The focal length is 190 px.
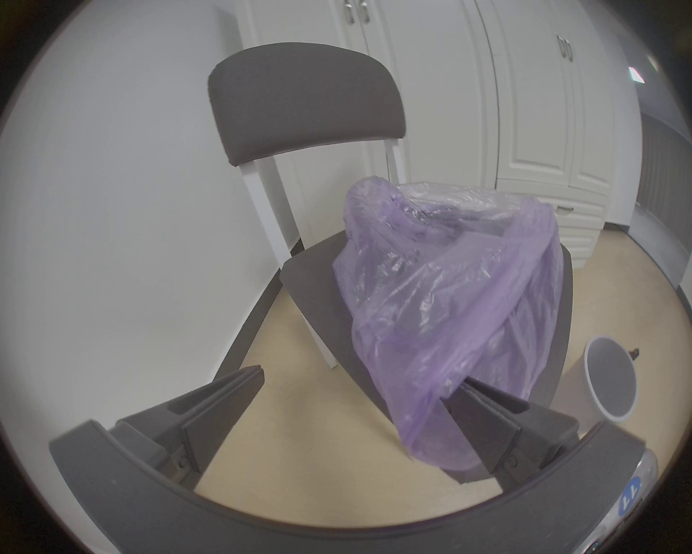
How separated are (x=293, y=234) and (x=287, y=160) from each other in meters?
0.482

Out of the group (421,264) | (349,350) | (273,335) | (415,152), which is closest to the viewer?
(421,264)

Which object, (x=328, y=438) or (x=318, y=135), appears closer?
(x=318, y=135)

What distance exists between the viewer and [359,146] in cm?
53.8

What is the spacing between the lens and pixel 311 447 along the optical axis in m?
0.395

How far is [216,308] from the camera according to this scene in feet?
1.909

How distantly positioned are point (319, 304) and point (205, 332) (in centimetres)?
55.8

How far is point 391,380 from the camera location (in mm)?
61

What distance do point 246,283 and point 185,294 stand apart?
0.287 m

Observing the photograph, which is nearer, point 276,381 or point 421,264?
point 421,264

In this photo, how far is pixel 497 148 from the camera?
439 mm

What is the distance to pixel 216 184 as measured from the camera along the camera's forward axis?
1.907 ft

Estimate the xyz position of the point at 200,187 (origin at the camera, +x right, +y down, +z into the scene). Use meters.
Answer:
(-0.508, -0.318, 0.516)

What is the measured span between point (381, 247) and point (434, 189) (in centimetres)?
27.2

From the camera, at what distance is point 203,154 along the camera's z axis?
501mm

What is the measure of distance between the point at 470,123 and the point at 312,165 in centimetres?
55.5

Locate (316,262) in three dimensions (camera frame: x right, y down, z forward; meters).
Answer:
(-0.044, -0.024, 0.286)

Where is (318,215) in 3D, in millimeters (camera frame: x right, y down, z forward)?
(-107, -249, 720)

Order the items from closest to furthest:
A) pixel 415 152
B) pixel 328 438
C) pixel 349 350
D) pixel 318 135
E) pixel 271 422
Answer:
pixel 349 350 → pixel 318 135 → pixel 328 438 → pixel 271 422 → pixel 415 152

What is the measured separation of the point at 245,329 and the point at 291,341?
0.202 m

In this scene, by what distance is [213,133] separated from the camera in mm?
527

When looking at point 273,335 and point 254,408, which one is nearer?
point 254,408

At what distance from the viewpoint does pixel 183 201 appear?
1.491 ft
